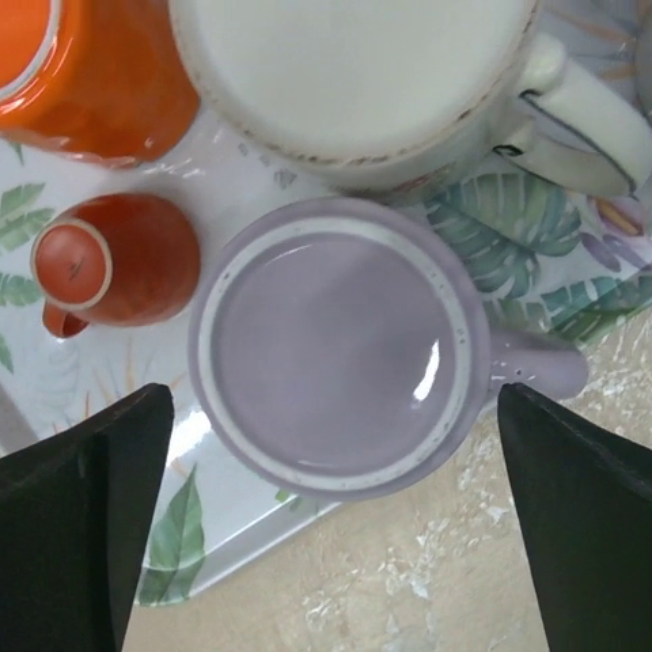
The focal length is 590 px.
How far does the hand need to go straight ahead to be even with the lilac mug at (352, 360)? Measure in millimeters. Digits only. 31
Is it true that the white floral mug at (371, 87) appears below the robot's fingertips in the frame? no
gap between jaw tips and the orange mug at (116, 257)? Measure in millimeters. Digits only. 134
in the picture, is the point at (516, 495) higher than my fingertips no
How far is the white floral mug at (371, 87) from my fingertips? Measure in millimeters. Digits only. 81
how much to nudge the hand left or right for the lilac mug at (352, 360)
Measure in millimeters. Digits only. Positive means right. +5
